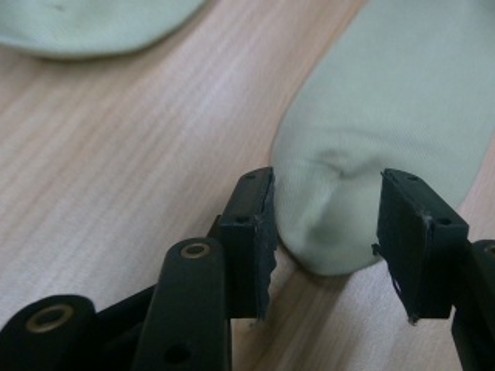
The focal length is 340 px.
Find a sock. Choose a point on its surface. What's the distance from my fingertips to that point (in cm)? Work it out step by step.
Where the fingertips would meet: at (325, 208), depth ≈ 11.4 cm
Sock: at (398, 105), depth ≈ 13.7 cm
Forward = object depth - fingertip depth = 13.7 - 11.4 = 2.3 cm
Right of the fingertips ≈ 3.2 cm
Down from the fingertips ≈ -4.0 cm
Total distance = √(forward² + right² + down²) = √(2.3² + 3.2² + (-4.0)²) = 5.6 cm
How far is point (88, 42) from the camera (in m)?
0.13
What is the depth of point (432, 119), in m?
0.14
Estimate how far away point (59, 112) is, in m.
0.12
